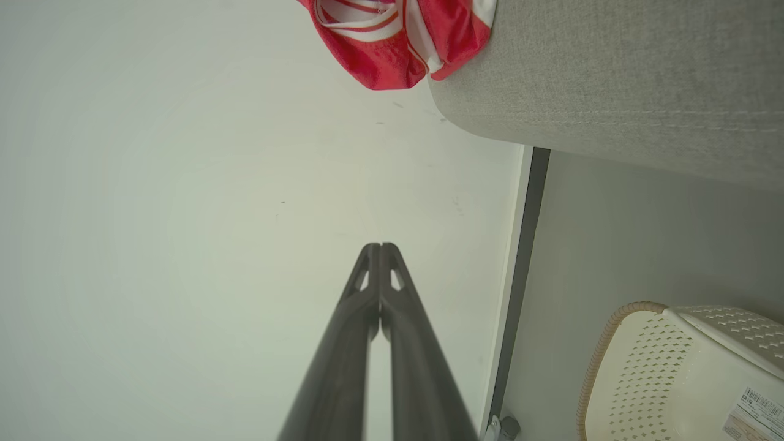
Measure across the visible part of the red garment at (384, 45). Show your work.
True span ≈ 12.3 cm
Edge pixels: (326, 45), (484, 45)
Span in pixels = 484 - 326 = 158 px
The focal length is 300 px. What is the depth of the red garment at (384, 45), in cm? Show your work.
Distance from the camera = focal length * true span / span in pixels = 300 * 12.3 / 158 = 23.4 cm
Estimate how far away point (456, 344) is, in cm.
85.3
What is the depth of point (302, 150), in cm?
58.7
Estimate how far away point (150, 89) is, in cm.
50.5
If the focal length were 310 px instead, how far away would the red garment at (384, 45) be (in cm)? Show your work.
Distance from the camera = focal length * true span / span in pixels = 310 * 12.3 / 158 = 24.1 cm
